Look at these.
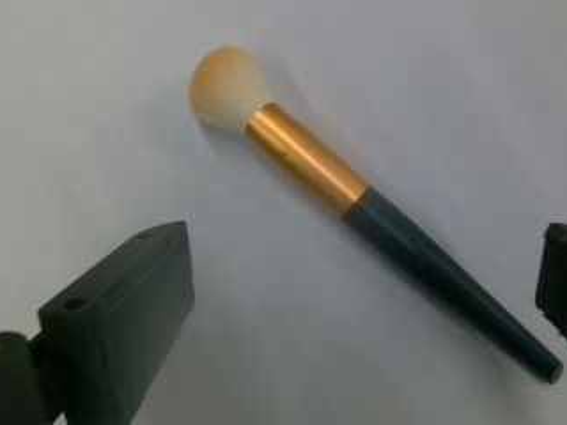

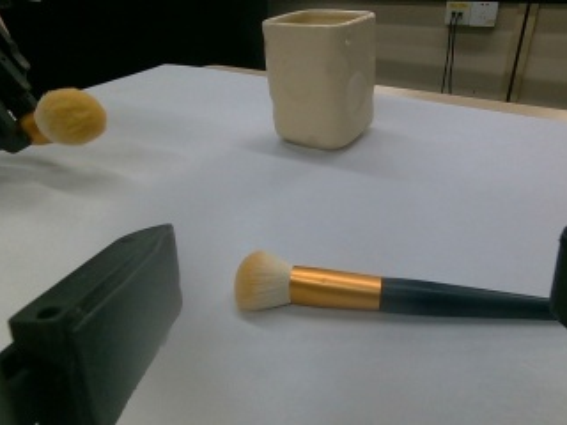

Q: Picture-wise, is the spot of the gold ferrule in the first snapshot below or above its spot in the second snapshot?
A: Above
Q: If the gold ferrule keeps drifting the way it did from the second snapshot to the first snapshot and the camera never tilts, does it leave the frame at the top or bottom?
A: Top
